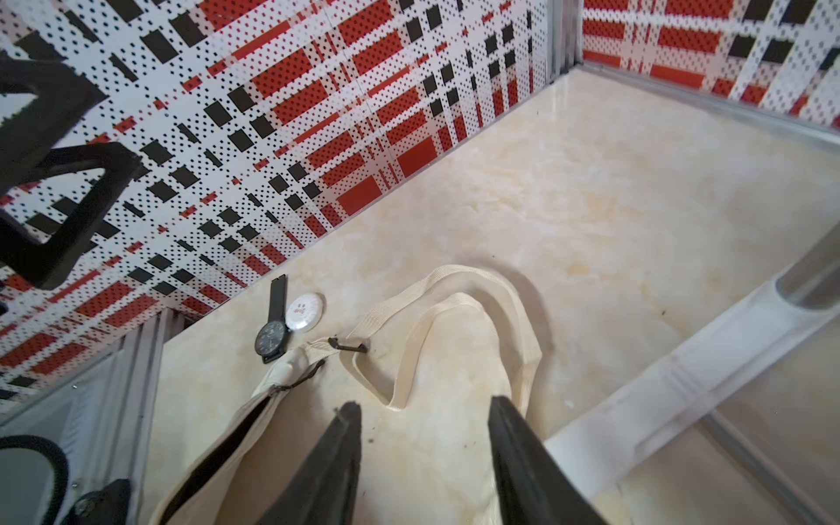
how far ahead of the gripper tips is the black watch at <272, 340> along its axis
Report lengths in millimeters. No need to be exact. About 196 mm
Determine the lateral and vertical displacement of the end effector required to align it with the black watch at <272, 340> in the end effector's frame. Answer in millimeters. Left: 174 mm; down: 139 mm
